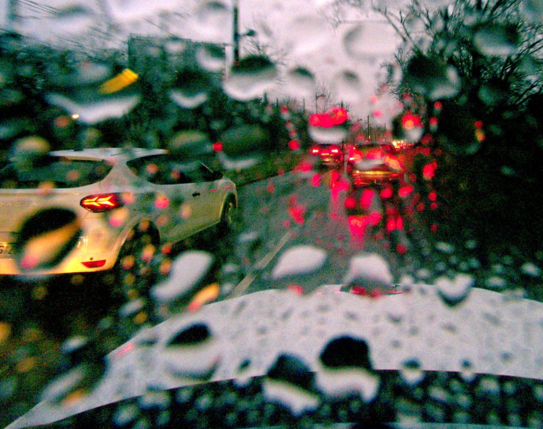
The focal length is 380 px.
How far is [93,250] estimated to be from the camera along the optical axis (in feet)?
13.5

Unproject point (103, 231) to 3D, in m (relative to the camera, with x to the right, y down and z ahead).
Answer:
(-1.51, 0.12, 4.15)

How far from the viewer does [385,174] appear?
10768 mm

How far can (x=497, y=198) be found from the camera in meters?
7.19

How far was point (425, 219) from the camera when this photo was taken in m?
10.4

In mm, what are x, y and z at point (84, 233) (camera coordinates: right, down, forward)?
(-1583, 122, 3950)

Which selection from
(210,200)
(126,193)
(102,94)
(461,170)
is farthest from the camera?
(102,94)

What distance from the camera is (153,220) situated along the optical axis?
497 cm

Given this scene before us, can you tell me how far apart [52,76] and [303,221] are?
112 feet

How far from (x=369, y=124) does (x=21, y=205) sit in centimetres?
876

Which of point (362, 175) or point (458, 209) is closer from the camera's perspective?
point (458, 209)

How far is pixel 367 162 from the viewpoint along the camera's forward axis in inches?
429

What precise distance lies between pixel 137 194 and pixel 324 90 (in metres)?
37.7

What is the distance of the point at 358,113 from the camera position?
1056 centimetres

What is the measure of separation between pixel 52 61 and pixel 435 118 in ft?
104

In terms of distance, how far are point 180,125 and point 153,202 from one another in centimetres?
5825

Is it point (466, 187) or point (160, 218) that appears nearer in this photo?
point (160, 218)

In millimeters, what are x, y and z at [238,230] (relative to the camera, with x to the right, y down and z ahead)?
(-495, 262, 7185)

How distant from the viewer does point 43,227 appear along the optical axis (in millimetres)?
3817

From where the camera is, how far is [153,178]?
4.75 metres

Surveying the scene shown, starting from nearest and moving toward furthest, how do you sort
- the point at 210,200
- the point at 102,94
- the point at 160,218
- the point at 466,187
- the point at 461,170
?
the point at 160,218
the point at 210,200
the point at 466,187
the point at 461,170
the point at 102,94

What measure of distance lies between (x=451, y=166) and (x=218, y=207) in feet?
34.3

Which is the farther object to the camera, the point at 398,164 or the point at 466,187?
the point at 398,164
